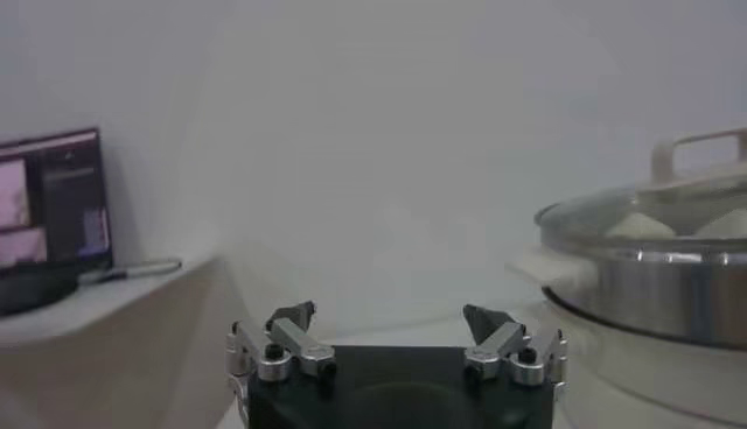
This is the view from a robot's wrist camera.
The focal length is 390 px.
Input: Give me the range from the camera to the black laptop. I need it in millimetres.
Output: 702 millimetres
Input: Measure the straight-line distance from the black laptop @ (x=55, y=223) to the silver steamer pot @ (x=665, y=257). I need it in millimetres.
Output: 904 millimetres
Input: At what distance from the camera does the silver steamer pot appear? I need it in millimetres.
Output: 251 millimetres
